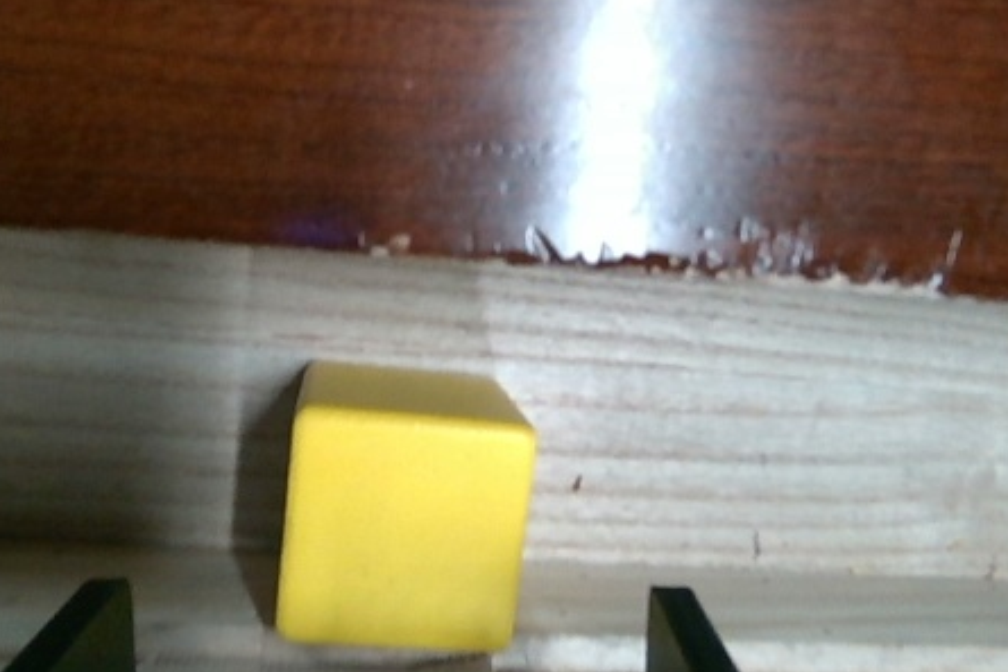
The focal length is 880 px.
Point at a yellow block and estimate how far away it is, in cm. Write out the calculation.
Position in the image: (408, 460)
Edge pixels: (395, 645), (420, 372)
Apparent size = √((420 − 395)² + (645 − 372)²) = 274 px
Actual size ≈ 6.0 cm
Depth = focal length × actual size / apparent size = 880 × 6.0 / 274 = 19.3 cm
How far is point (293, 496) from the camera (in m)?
0.176
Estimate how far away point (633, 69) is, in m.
0.134
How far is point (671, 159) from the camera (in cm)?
13.6
